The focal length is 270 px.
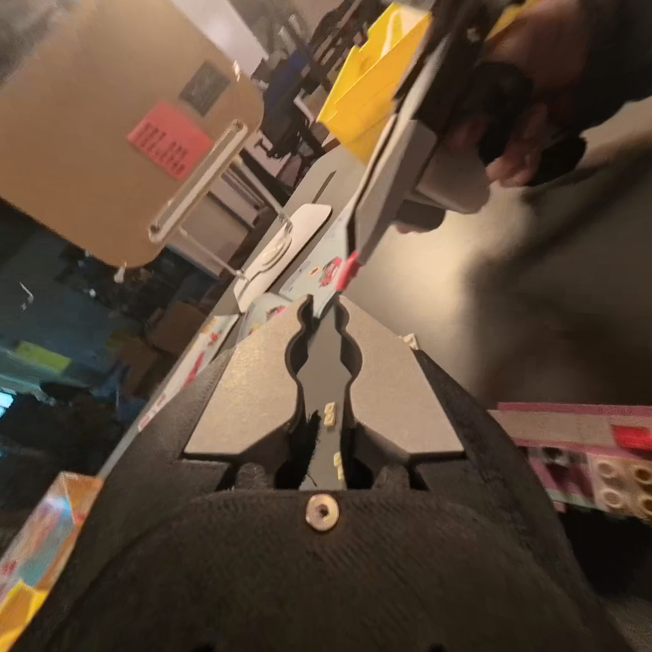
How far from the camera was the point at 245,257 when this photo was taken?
3.50 metres

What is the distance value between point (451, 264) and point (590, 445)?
0.474 ft

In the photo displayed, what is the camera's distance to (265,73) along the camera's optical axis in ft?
6.76

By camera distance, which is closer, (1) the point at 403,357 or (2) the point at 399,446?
(2) the point at 399,446

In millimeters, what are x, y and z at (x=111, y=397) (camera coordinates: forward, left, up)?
(3675, 2881, -960)

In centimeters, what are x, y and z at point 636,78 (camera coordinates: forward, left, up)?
(13.0, -14.7, 11.7)

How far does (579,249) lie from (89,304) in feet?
16.95

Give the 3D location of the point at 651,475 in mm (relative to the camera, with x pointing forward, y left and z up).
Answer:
(81, -97, -44)

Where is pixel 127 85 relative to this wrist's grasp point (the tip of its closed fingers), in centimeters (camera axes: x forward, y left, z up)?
(21.1, 26.3, 30.4)

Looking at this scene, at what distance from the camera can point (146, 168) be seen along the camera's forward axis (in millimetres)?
377

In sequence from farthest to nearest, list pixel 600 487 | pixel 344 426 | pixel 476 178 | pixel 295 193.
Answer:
pixel 295 193 > pixel 344 426 > pixel 476 178 > pixel 600 487

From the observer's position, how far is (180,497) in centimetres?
5.6

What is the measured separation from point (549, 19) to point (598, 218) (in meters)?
0.10

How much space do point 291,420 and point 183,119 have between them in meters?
0.48

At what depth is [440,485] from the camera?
0.06 metres

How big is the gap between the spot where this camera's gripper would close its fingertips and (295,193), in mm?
597

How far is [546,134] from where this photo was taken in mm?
152

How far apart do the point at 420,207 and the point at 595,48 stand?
0.10 meters

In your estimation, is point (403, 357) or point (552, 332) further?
point (552, 332)

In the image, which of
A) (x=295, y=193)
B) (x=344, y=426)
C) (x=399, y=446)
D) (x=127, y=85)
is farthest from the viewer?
(x=295, y=193)

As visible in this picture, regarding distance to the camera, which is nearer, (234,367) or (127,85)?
(234,367)

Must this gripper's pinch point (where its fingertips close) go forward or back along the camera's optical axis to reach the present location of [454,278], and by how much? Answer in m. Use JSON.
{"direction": "forward", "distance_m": 0.046}

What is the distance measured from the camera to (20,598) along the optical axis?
0.15m

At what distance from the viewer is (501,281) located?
173 mm

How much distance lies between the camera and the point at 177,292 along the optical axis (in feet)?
13.02

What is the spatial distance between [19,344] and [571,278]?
5536 millimetres

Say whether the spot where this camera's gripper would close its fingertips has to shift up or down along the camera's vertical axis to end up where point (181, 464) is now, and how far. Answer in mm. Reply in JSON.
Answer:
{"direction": "down", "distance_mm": 46}
